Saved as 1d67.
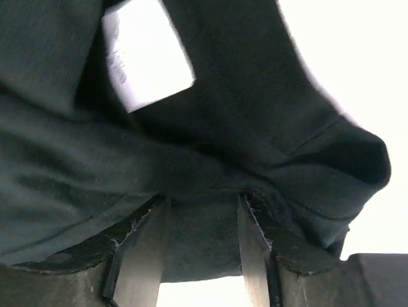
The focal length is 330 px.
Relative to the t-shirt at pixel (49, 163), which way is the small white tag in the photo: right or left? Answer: Right.
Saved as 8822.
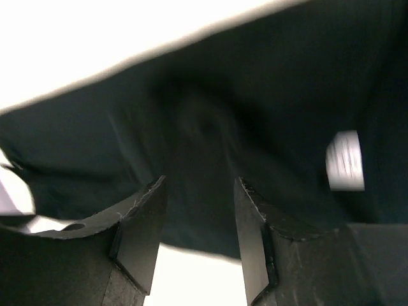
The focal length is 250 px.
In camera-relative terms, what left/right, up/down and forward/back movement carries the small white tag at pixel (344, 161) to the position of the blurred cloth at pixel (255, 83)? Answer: Left 6.2 centimeters, up 5.7 centimeters, forward 0.7 centimeters.
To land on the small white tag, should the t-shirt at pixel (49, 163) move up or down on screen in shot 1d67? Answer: Up.
